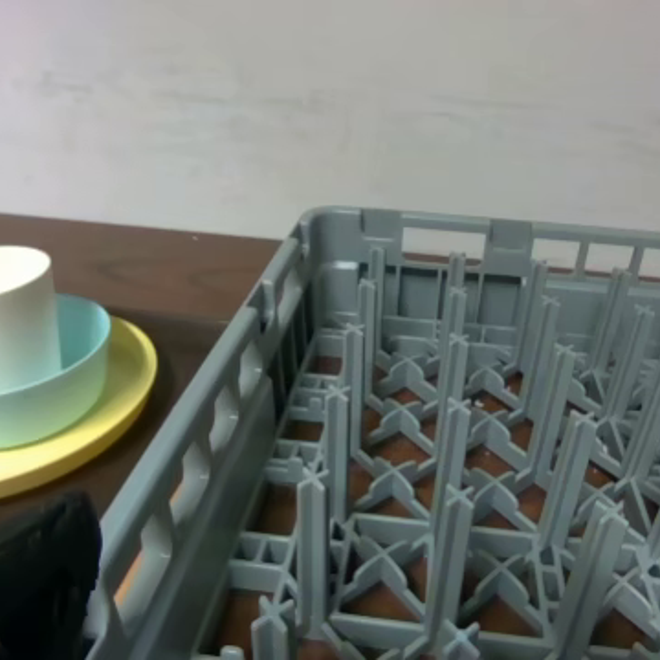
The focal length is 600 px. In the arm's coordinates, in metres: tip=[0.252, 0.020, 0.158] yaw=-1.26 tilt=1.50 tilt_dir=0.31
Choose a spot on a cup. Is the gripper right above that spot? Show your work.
Cup: at (6, 303)
Going straight down, the gripper lands: below the picture
Error right in the picture ≈ -0.200 m
Error up in the picture ≈ 0.211 m
Picture right, in the arm's axes = (cos(yaw), sin(yaw)) = (cos(-1.26), sin(-1.26)) = (0.306, -0.952)
Picture up, in the arm's axes = (-sin(yaw), cos(yaw)) = (0.952, 0.306)
Move = error right × picture right + error up × picture up = -0.200 × (0.306, -0.952) + 0.211 × (0.952, 0.306) = (0.140, 0.255) m
Target = tip + move = (0.252, 0.020) + (0.140, 0.255) = (0.392, 0.275) m
Length of the move = √(0.140² + 0.255²) = 0.291 m
Lined up (within 0.02 m)? 0.291 ≥ 0.02, so no
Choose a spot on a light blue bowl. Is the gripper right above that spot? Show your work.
Light blue bowl: at (6, 420)
Going straight down, the gripper lands: below the picture
Error right in the picture ≈ -0.203 m
Error up in the picture ≈ 0.186 m
Picture right, in the arm's axes = (cos(yaw), sin(yaw)) = (cos(-1.26), sin(-1.26)) = (0.306, -0.952)
Picture up, in the arm's axes = (-sin(yaw), cos(yaw)) = (0.952, 0.306)
Move = error right × picture right + error up × picture up = -0.203 × (0.306, -0.952) + 0.186 × (0.952, 0.306) = (0.115, 0.250) m
Target = tip + move = (0.252, 0.020) + (0.115, 0.250) = (0.367, 0.270) m
Length of the move = √(0.115² + 0.250²) = 0.275 m
Lined up (within 0.02 m)? 0.275 ≥ 0.02, so no
